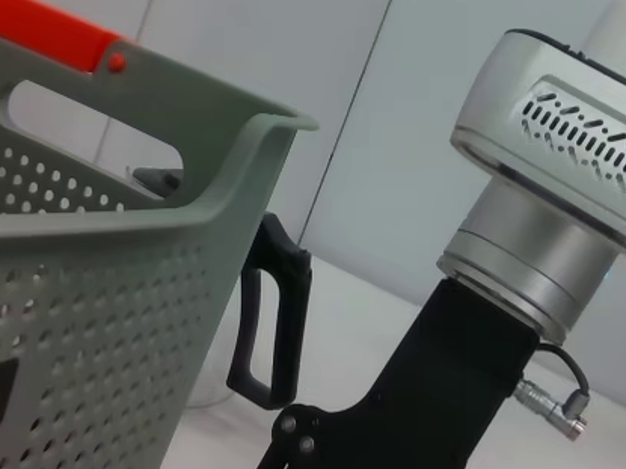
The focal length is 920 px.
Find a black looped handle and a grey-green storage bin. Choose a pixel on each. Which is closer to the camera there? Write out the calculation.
Black looped handle: pixel (273, 254), depth ≈ 51.4 cm
Grey-green storage bin: pixel (59, 294), depth ≈ 26.2 cm
Compare the depths: 26.2 < 51.4
Answer: grey-green storage bin
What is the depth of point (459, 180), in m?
0.968
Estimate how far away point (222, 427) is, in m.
0.528
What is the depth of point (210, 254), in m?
0.338
